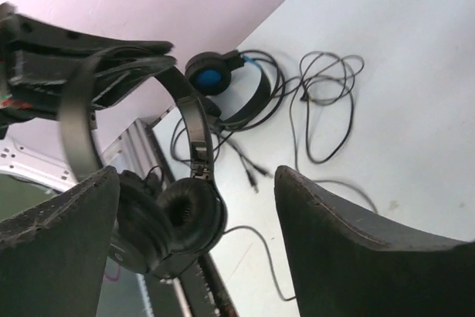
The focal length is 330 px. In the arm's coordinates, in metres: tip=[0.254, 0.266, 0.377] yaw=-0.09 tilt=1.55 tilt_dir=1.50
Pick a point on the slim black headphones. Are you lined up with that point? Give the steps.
Slim black headphones: at (168, 224)
Going straight down, the gripper lands at: (390, 303)
Error right in the image ≈ -0.070 m
Error up in the image ≈ 0.013 m
Image right, in the arm's axes = (cos(yaw), sin(yaw)) = (cos(-0.09), sin(-0.09)) = (0.996, -0.090)
Image up, in the arm's axes = (-sin(yaw), cos(yaw)) = (0.090, 0.996)
Move = error right × image right + error up × image up = -0.070 × (0.996, -0.090) + 0.013 × (0.090, 0.996) = (-0.069, 0.019) m
Goal = tip + move = (0.254, 0.266) + (-0.069, 0.019) = (0.185, 0.285) m
Distance to move = √((-0.069)² + 0.019²) = 0.072 m
Lined up (within 0.02 m)? 0.072 ≥ 0.02, so no
